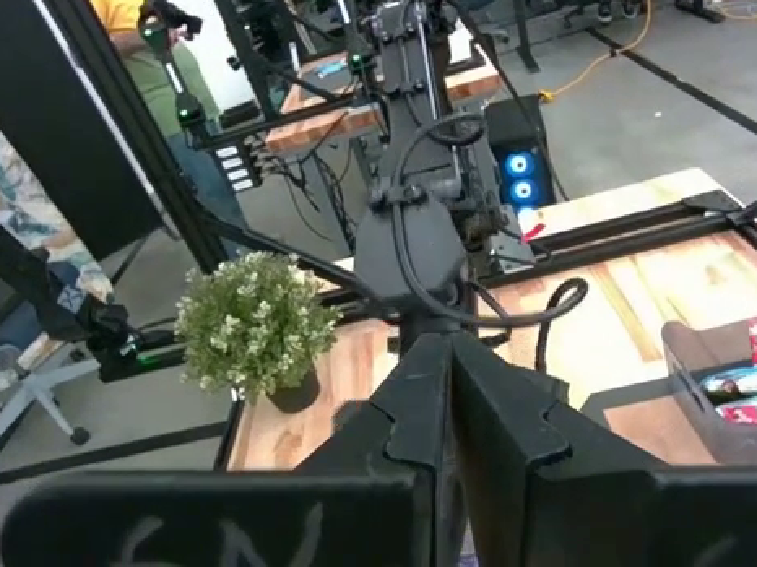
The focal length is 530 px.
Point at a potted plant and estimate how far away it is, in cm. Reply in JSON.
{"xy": [254, 328], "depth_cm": 56.8}
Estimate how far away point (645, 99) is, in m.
3.127
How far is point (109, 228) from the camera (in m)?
3.231
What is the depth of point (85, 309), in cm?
78.5
